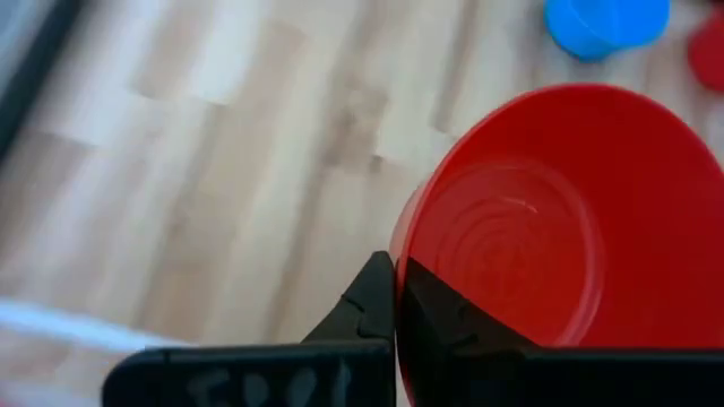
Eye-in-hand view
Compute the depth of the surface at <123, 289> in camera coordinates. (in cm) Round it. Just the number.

28

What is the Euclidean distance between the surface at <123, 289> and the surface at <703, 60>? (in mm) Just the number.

618

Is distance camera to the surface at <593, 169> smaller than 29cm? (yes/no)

yes

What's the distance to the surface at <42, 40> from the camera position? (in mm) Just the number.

295

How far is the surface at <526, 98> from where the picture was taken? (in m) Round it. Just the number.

0.11

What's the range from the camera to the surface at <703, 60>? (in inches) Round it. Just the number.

16

